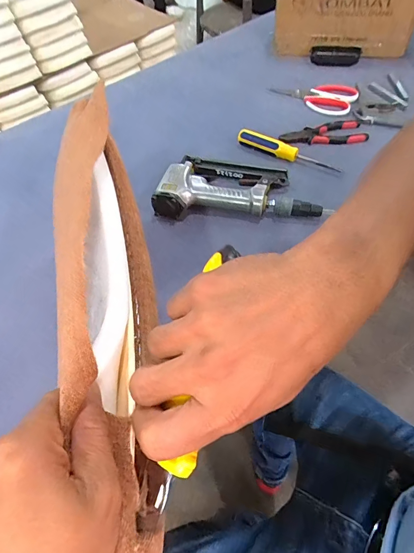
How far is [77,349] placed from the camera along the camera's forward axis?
18.8 cm

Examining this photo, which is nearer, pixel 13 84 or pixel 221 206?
pixel 221 206

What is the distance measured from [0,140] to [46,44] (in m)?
0.85

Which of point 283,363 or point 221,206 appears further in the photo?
point 221,206

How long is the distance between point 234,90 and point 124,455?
2.585 ft

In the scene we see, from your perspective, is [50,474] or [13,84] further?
[13,84]

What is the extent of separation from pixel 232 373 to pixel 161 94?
0.81m

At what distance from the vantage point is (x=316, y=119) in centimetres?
70.2

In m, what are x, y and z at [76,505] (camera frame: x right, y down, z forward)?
(-0.057, 0.100, 0.151)

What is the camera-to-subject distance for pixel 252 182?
0.57 m

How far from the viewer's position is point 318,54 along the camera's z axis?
2.645 ft

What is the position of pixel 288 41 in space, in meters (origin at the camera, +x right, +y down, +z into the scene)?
(0.196, -0.563, 0.830)

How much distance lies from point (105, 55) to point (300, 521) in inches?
65.58

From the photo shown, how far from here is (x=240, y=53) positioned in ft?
2.69

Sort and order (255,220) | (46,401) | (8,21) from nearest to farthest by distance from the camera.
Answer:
(46,401) < (255,220) < (8,21)

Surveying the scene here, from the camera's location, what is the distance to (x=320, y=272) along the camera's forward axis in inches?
7.08

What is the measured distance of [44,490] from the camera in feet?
0.48

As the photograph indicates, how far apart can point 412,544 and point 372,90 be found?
0.73 meters

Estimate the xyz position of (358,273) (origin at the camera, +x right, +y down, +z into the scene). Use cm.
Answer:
(7.9, -0.2, 18.1)

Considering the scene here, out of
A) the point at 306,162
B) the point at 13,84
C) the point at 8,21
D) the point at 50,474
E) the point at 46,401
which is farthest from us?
the point at 13,84

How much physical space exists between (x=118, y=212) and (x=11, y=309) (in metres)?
0.28

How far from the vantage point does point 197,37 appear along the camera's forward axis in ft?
7.04

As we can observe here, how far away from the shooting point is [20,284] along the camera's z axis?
1.613ft
